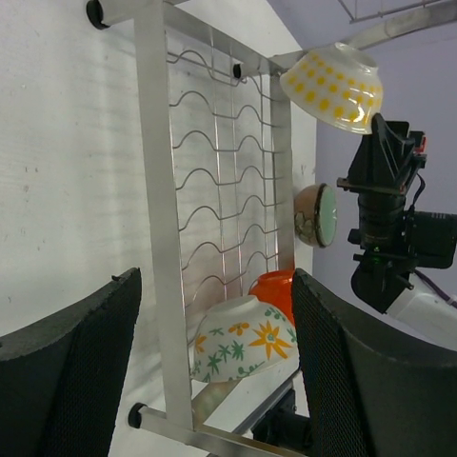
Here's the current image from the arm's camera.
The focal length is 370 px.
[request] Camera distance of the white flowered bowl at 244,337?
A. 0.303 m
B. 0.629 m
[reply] A
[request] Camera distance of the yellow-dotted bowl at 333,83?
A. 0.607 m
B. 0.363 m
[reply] B
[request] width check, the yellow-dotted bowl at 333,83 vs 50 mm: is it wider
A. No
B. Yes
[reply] B
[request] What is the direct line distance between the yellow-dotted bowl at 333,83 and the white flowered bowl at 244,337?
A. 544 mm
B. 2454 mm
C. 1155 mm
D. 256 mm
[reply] D
